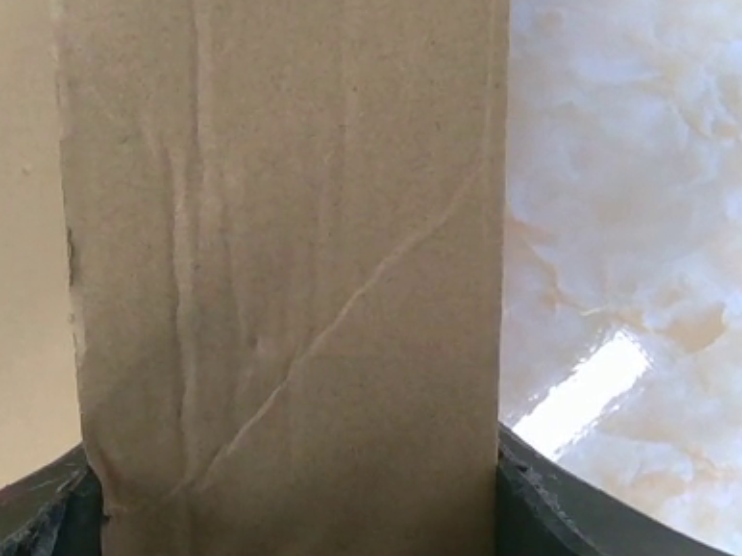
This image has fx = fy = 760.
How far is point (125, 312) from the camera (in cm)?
10.1
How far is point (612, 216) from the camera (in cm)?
26.6
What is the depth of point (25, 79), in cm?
29.1
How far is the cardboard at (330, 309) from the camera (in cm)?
10.4
